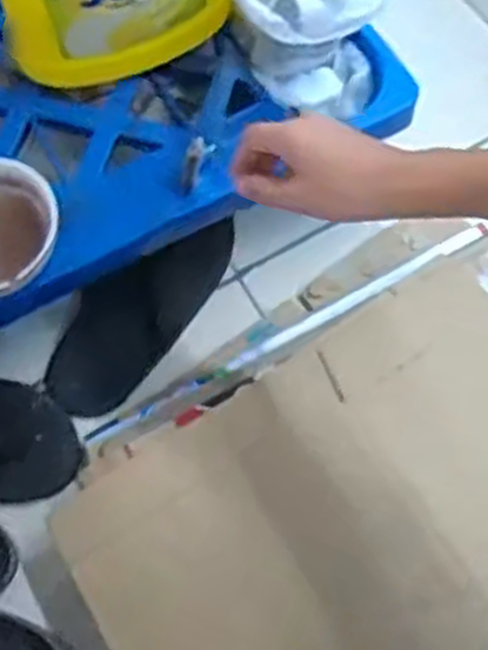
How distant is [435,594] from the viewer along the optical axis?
2.363 ft

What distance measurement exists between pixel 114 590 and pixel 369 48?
511mm

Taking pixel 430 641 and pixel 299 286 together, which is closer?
pixel 430 641

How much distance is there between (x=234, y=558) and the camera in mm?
723

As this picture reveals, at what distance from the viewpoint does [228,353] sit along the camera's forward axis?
854 millimetres

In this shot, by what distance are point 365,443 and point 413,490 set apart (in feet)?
0.170

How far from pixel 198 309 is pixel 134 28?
268 millimetres

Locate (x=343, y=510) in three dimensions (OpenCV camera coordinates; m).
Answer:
(0.078, 0.145, 0.742)

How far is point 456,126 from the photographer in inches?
41.24

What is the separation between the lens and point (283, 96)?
0.812m

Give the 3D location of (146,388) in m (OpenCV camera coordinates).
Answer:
(-0.092, 0.058, 0.848)

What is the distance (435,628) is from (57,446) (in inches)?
13.52

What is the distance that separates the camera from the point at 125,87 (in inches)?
30.85

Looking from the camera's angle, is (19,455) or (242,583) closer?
(242,583)

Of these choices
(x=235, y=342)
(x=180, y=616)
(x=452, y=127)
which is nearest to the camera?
(x=180, y=616)

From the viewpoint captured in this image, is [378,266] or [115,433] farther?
[378,266]

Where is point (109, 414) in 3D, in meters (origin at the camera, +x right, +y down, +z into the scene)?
(-0.122, 0.080, 0.825)

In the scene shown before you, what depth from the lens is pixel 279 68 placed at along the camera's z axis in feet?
2.688

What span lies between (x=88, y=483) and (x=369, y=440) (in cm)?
23.3

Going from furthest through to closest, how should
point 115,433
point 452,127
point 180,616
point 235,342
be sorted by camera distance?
point 452,127
point 235,342
point 115,433
point 180,616

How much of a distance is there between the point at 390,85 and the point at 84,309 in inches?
13.74

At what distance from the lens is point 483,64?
1000 mm

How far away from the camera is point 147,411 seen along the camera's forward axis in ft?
2.650
